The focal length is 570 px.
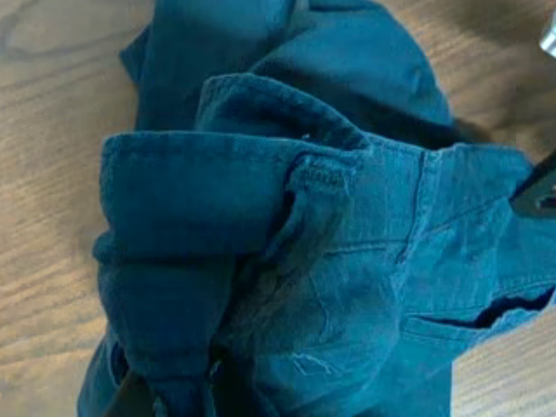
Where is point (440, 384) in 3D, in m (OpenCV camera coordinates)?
(0.100, 0.111, 0.383)

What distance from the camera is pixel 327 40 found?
16.06 inches

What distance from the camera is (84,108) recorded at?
419 mm

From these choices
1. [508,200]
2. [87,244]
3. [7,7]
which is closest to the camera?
[508,200]

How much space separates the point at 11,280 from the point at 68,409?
0.329ft

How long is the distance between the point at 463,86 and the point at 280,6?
0.147 metres

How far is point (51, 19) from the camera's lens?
431 millimetres

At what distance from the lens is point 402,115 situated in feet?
1.332

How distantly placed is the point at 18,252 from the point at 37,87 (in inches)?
5.17

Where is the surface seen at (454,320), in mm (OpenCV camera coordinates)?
(103, 66, 362)

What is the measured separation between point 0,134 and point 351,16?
0.927 feet

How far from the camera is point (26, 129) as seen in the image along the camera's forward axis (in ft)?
1.357

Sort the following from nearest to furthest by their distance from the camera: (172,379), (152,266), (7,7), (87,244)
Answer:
(172,379)
(152,266)
(87,244)
(7,7)

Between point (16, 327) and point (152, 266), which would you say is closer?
point (152, 266)

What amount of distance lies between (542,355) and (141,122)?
0.310 meters

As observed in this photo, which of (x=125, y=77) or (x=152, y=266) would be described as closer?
(x=152, y=266)

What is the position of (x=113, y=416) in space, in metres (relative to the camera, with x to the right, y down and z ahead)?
(-0.021, 0.026, 0.069)

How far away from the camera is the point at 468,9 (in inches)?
17.65

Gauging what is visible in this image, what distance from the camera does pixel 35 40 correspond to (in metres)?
0.427

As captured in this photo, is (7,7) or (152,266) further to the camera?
(7,7)

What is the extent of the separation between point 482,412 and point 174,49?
12.79 inches

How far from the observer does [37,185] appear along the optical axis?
40.7 centimetres

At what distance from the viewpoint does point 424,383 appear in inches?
14.74
